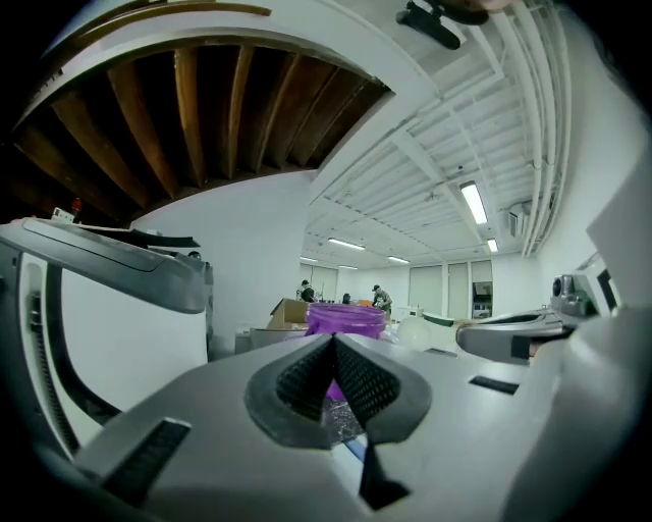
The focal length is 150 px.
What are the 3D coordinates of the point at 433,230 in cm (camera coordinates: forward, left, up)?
(317.8, -241.5, 65.0)

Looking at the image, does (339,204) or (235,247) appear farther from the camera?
(339,204)

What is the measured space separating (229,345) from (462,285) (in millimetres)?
6082

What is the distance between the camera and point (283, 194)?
1.614 metres

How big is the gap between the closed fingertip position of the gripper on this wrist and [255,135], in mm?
1395

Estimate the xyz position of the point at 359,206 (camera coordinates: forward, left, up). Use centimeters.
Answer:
(276.3, -54.1, 97.8)

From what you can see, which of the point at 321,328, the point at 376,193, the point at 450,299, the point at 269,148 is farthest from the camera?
the point at 450,299

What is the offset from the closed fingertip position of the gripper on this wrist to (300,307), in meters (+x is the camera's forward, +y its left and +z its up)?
(1.027, 0.239, -0.321)

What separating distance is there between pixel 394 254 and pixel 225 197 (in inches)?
193.57

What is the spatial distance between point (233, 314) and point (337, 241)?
296.2 centimetres

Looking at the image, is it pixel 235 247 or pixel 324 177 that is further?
pixel 324 177

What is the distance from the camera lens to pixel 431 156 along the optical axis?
1402mm

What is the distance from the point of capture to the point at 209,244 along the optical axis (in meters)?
1.176

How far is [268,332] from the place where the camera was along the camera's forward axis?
549 millimetres

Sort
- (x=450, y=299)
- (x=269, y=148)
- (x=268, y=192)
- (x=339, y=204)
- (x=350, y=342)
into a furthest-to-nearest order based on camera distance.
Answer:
(x=450, y=299) > (x=339, y=204) > (x=268, y=192) > (x=269, y=148) > (x=350, y=342)

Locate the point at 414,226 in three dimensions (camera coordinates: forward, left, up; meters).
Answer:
(3.194, -1.899, 0.721)

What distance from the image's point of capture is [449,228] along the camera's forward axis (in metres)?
2.926

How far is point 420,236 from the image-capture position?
3606mm

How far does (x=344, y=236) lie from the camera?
4.216m

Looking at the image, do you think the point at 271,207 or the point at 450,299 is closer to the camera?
the point at 271,207

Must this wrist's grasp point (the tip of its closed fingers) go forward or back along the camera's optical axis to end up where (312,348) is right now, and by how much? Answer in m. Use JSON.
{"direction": "back", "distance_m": 0.019}

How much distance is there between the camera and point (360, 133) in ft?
3.629

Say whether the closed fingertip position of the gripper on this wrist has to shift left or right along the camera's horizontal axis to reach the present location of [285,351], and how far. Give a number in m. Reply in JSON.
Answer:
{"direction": "left", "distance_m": 0.035}

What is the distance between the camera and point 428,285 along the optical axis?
4901mm

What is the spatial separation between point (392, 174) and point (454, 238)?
2.912 meters

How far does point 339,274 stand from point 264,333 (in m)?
5.448

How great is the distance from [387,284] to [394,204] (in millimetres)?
3777
